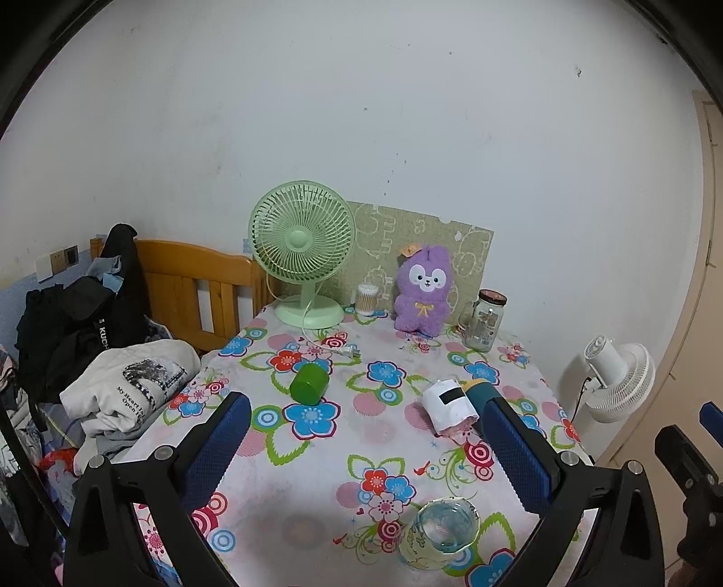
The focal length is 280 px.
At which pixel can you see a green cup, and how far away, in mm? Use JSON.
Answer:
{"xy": [307, 383], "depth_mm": 395}

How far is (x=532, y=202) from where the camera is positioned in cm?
61.6

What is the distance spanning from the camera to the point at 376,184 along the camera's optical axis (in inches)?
25.77

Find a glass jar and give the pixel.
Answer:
(485, 326)

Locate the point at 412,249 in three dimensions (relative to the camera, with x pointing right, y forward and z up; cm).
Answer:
(12.2, 68.3, 16.6)

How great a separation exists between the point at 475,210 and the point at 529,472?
0.71 meters

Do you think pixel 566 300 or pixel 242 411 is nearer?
pixel 242 411

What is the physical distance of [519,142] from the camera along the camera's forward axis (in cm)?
55.3

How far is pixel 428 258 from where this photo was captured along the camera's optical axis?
678 mm

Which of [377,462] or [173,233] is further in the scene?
[173,233]

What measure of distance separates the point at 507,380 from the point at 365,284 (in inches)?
17.35

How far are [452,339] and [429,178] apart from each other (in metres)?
0.42

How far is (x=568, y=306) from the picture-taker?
0.72 metres

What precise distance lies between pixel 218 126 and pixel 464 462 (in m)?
0.99

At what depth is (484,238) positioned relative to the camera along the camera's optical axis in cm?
67.8

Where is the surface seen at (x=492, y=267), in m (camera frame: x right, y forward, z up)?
(0.357, 0.706, 0.134)

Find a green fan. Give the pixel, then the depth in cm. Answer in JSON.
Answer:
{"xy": [302, 252], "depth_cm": 52.1}

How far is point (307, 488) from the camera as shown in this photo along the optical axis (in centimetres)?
27.9

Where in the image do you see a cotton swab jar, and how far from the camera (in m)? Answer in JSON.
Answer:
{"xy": [365, 300], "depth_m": 0.730}

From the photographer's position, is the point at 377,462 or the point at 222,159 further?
the point at 222,159

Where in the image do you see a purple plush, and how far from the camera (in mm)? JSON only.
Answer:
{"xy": [422, 288], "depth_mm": 655}

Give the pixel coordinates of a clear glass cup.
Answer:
(441, 532)

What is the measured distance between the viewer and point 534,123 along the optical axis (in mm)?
517
